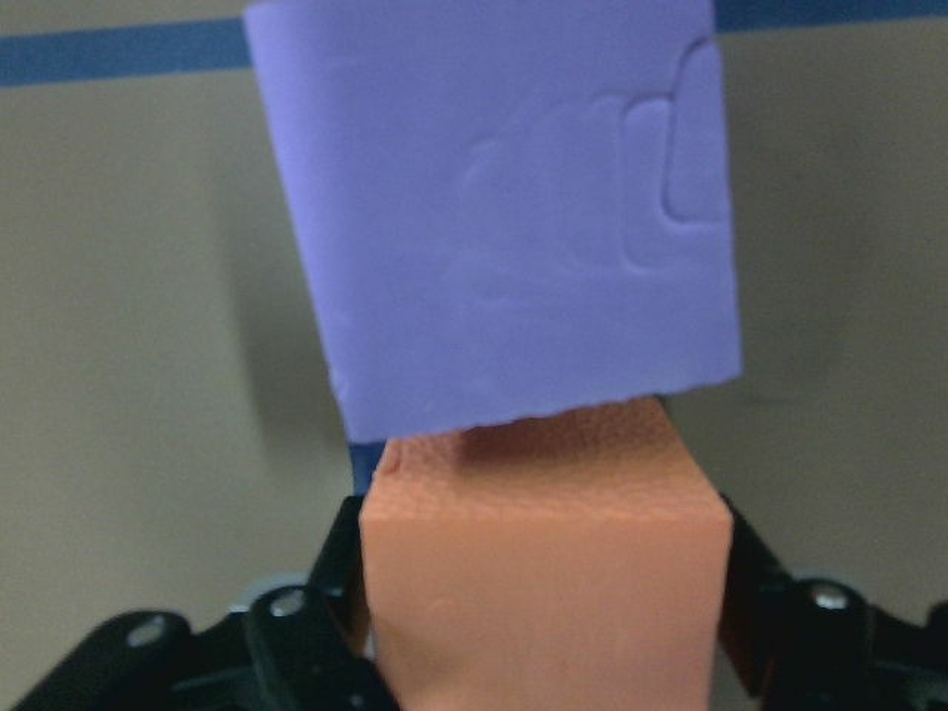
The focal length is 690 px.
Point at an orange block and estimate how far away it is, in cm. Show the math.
Position in the image: (541, 594)
Edge pixels: (363, 554), (728, 554)
Apparent span = 728 - 363 = 365 px
Actual span ~ 5.7 cm
Depth = focal length * actual span / apparent span = 690 * 5.7 / 365 = 10.8 cm
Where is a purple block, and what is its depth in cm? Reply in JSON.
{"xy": [496, 222], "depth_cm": 9.2}
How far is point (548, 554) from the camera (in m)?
0.108
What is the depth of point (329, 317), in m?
0.097
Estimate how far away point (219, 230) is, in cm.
15.4
